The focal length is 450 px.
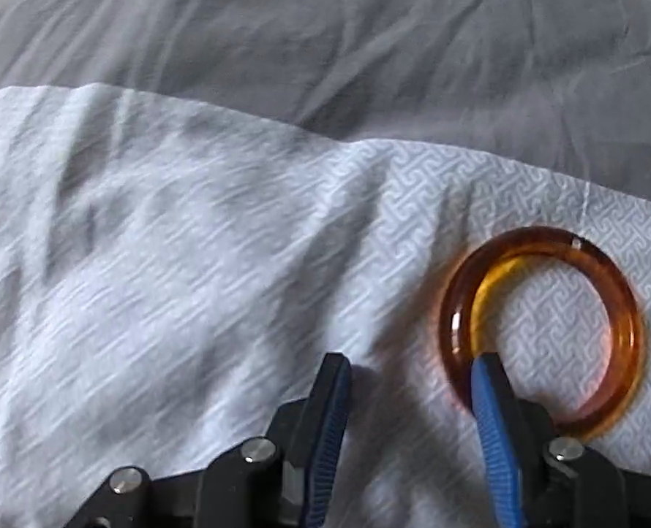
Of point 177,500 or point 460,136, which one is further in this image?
point 460,136

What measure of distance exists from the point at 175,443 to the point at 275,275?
59 mm

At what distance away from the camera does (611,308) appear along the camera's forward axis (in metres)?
0.139

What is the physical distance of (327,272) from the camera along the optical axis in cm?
13.6

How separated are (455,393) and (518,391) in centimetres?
2.3

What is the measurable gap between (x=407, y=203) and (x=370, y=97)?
0.148 ft

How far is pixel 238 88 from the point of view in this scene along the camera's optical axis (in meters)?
0.153

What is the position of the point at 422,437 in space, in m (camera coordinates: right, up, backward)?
(0.028, -0.053, -0.128)

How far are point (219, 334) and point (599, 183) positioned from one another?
0.152 m

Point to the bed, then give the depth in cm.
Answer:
(126,195), 13.9 cm

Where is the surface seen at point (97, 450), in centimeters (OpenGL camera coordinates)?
(-7.2, -5.6, -11.7)

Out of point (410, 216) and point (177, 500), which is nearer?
point (177, 500)

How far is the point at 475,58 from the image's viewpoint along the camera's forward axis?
167mm

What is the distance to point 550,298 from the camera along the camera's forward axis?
0.464 feet

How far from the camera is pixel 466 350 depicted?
0.132m

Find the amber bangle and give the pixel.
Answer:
[541, 334]

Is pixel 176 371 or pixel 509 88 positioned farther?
pixel 509 88

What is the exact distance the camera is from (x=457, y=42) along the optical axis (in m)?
0.168

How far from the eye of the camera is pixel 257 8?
0.163 meters
